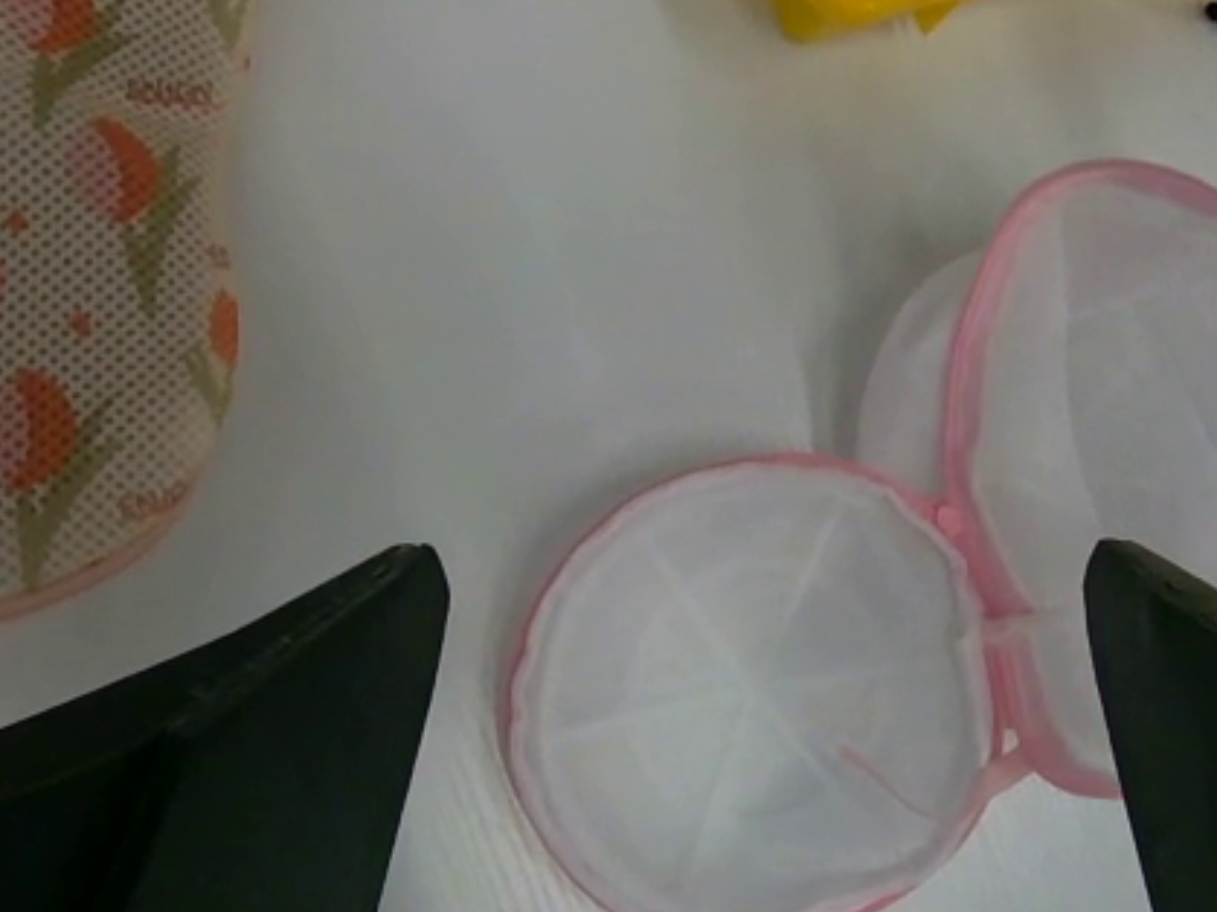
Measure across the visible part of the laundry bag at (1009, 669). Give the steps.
True size ~ 13.4 cm
Endpoints: (847, 460), (1107, 795)
Size in pixels = sqrt((1107 - 847)**2 + (795 - 460)**2) = 424 px
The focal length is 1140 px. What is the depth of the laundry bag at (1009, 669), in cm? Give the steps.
Depth = focal length * true size / size in pixels = 1140 * 13.4 / 424 = 36.0 cm
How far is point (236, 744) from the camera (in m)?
0.09
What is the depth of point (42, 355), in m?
0.28
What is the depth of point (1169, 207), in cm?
33.5
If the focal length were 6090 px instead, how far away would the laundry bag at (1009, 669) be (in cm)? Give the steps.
Depth = focal length * true size / size in pixels = 6090 * 13.4 / 424 = 192.5 cm
